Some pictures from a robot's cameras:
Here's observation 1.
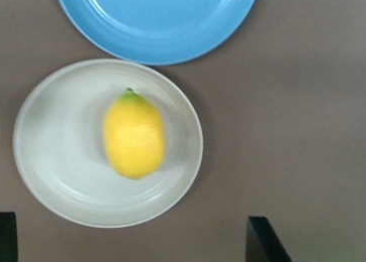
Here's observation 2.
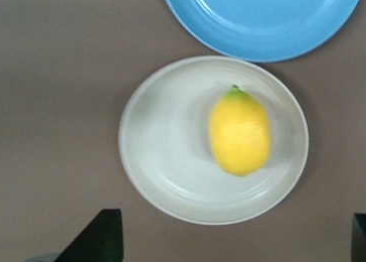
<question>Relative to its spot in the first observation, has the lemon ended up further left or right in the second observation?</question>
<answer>Right.</answer>
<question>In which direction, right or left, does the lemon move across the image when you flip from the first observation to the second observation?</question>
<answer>Right.</answer>
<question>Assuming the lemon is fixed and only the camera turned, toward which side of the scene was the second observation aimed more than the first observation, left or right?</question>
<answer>Left.</answer>
